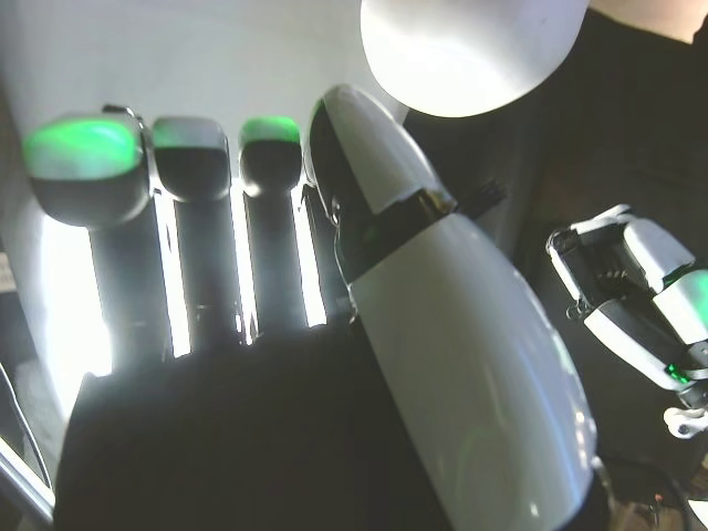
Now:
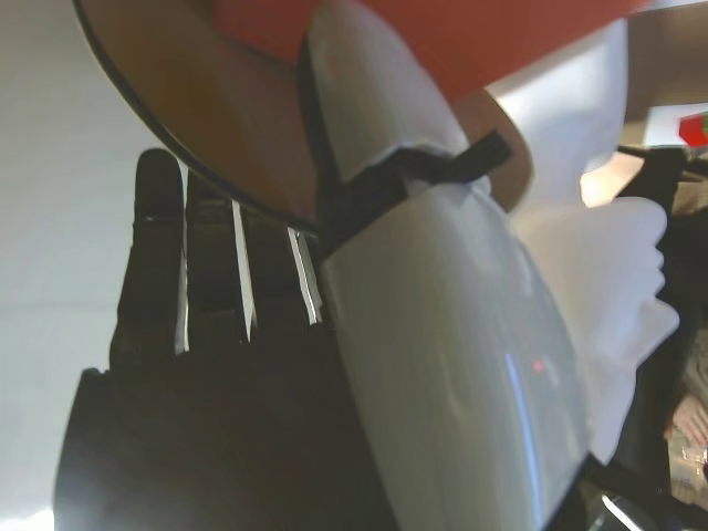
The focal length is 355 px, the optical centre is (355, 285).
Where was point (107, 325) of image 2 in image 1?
[192, 43]
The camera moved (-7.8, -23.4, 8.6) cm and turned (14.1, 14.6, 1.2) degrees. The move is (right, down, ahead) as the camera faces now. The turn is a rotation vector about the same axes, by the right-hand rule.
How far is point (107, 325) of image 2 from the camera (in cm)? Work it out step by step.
Same point in image 1: (192, 43)
Lens distortion: too large to triangulate
Depth by eye ≈ 33.6 cm
